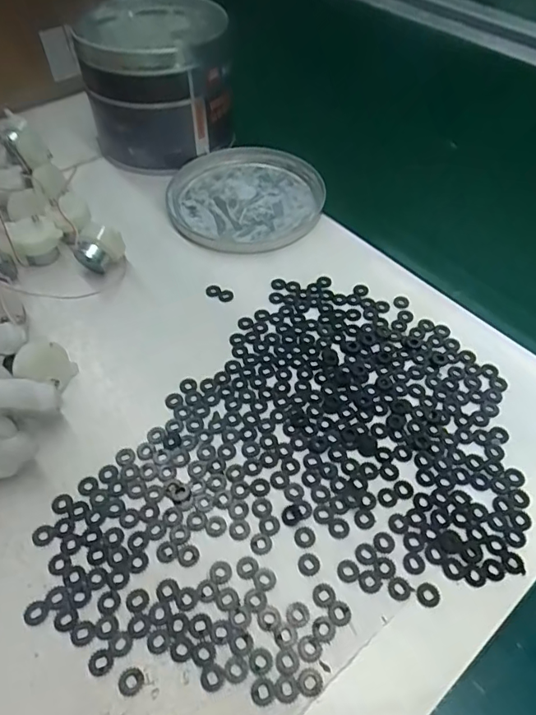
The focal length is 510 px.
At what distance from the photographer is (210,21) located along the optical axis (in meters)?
0.485

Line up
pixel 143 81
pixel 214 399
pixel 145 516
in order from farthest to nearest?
pixel 143 81, pixel 214 399, pixel 145 516

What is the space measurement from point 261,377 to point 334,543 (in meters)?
0.110

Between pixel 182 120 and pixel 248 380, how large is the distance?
242 millimetres

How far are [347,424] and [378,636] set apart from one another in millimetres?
111

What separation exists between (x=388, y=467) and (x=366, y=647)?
0.298ft

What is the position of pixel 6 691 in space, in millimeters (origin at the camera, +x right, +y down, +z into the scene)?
(-113, 144, 219)

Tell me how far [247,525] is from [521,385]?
19.0 cm

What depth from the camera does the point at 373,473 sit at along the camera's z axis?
0.920 feet

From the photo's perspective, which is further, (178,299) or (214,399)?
(178,299)

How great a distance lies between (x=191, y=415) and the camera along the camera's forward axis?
302mm

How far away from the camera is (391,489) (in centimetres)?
27.5

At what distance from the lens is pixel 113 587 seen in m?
0.243

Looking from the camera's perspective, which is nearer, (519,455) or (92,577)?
(92,577)

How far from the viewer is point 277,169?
46.1cm

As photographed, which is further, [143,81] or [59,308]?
[143,81]

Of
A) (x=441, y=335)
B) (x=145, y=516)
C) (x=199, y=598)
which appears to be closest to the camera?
(x=199, y=598)

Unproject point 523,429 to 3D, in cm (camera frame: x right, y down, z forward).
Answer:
(14.9, 4.2, 29.6)

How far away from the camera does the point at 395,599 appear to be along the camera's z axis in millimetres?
241

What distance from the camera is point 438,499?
10.67 inches

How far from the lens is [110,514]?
0.264 meters

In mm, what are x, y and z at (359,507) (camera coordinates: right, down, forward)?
(48, 79, 267)

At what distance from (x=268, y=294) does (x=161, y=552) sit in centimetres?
18.9
